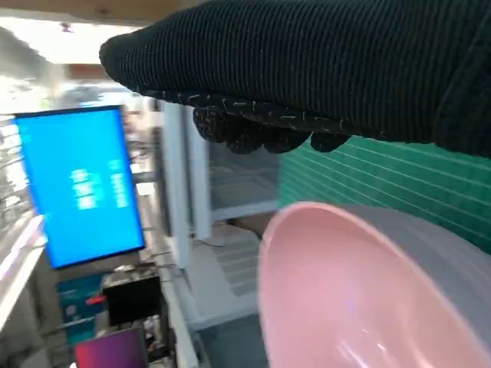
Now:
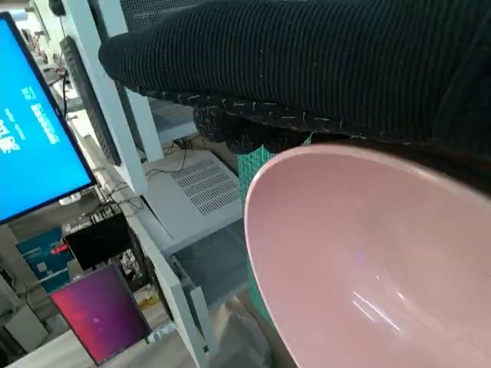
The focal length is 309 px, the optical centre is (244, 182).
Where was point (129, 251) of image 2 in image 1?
[156, 316]
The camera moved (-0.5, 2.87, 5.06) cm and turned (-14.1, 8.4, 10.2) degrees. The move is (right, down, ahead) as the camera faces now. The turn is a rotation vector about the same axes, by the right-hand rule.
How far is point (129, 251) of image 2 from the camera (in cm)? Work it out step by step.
Same point in image 1: (156, 316)
Lens distortion: small
Without the rotation = (156, 316) rotated by (14.1, -8.4, -10.2) degrees = (132, 254)
Parallax in x = 132 - 129 = 3 px, too small to triangulate
Estimated depth ≈ 119.6 cm
